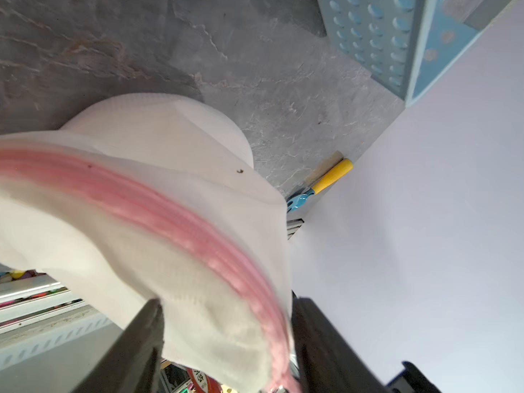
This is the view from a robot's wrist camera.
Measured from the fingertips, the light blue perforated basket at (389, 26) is 15.3 centimeters away.
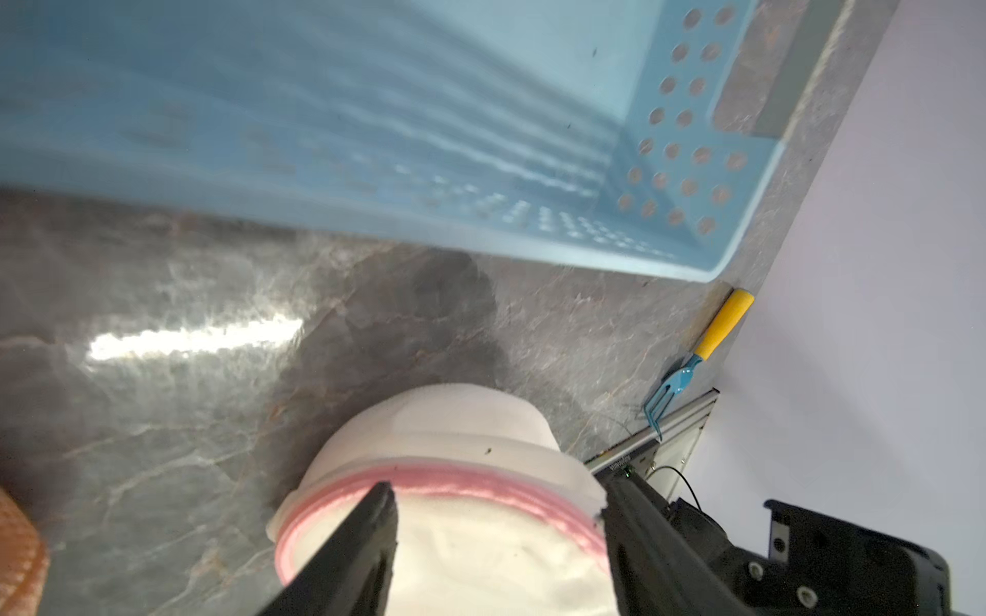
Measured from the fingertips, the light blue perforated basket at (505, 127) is 14.4 centimeters away.
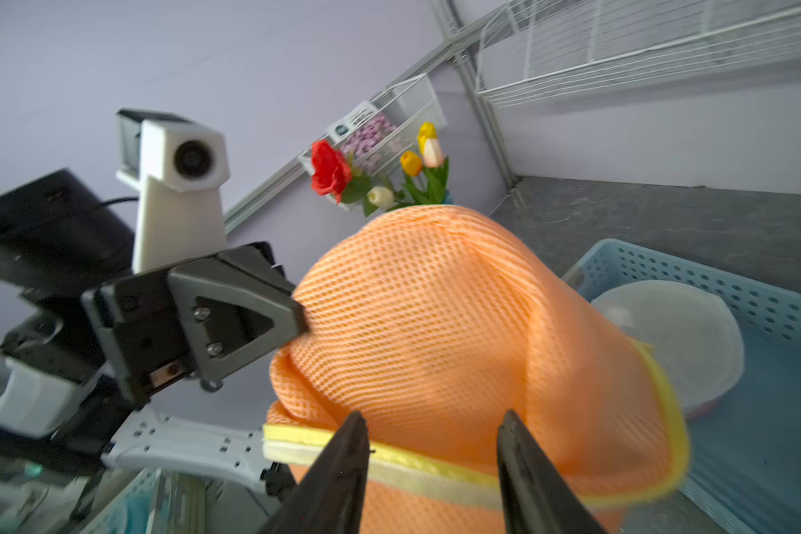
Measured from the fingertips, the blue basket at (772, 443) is 40.8 centimeters away.
